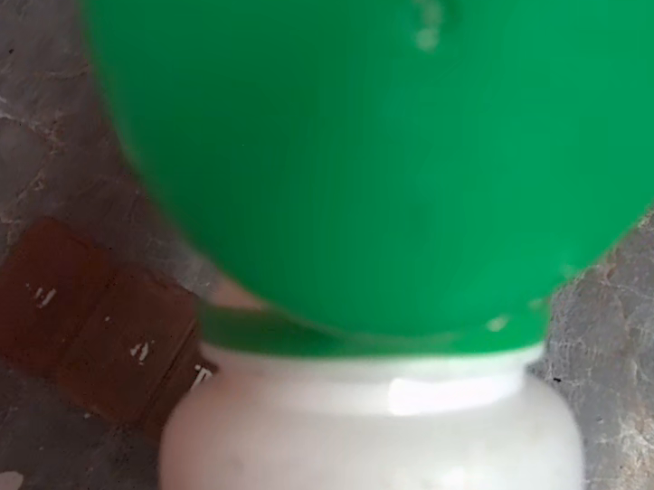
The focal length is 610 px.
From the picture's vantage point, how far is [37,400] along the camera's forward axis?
7.44 inches

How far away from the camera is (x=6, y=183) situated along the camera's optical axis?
22.1 cm

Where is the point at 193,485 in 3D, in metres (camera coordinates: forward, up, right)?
(0.057, -0.022, -0.013)

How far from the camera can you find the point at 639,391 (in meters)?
0.19

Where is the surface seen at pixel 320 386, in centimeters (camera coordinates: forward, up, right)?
(5.5, -1.2, 0.0)

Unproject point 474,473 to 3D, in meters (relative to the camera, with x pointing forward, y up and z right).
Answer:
(0.053, -0.020, 0.013)

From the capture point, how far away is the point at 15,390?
19.0cm

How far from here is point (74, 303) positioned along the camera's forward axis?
0.18 meters

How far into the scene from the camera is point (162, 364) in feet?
0.56

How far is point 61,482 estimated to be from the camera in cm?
17.8

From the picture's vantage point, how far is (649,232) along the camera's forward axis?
217 mm

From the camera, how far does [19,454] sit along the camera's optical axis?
0.597 feet
